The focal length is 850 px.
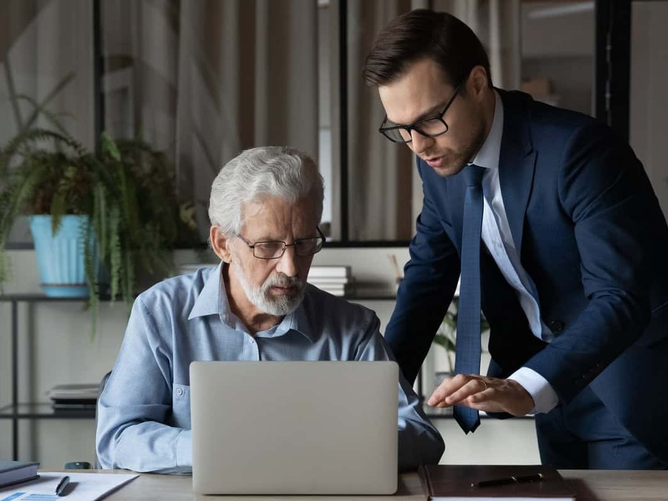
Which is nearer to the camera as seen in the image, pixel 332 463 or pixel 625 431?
pixel 332 463

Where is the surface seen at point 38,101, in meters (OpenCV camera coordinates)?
(-1.28, -0.64, 3.68)

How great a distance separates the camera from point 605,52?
3486 millimetres

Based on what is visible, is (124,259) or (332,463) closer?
(332,463)

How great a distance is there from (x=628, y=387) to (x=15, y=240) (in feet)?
8.97

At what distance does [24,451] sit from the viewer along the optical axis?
364 cm

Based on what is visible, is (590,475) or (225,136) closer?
(590,475)

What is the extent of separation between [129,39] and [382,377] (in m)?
2.78

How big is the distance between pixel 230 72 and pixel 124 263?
969 millimetres

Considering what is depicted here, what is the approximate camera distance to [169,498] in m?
1.33

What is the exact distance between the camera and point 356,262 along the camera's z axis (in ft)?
11.8

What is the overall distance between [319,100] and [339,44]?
25 cm

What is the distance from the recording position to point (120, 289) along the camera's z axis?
3.30 m

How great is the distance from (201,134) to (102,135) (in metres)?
0.45

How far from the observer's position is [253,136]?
3.65 m

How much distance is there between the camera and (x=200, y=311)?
1716mm

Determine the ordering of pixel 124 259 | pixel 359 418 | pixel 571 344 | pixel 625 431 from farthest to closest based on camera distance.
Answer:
pixel 124 259 → pixel 625 431 → pixel 571 344 → pixel 359 418

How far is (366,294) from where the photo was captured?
350cm

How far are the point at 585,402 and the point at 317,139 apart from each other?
6.72ft

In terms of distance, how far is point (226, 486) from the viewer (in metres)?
1.31

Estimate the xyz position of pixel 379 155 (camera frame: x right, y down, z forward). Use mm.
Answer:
(193, -401, 3619)

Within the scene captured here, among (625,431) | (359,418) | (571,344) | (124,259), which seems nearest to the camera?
(359,418)

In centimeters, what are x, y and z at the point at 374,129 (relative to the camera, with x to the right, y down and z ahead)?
(17, -51, 360)
